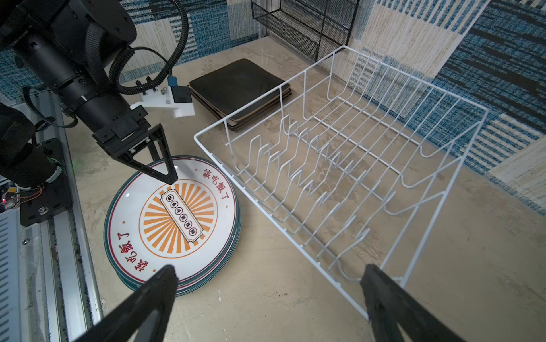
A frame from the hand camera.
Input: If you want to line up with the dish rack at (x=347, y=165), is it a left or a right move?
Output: right
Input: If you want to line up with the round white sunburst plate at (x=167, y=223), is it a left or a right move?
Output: left
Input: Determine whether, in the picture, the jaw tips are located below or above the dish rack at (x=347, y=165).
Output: below
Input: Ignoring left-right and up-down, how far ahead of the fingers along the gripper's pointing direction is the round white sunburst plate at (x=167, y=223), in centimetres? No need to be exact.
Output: approximately 19 centimetres
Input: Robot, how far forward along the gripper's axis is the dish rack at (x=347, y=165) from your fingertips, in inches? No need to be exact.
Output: approximately 12 inches
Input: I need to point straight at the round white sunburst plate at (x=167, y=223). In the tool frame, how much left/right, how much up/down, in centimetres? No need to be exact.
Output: left: 17 centimetres / down: 13 centimetres
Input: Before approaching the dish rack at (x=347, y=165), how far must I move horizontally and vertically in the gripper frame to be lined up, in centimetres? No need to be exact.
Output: right: 18 centimetres / down: 10 centimetres
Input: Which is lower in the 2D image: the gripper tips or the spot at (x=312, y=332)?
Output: the spot at (x=312, y=332)
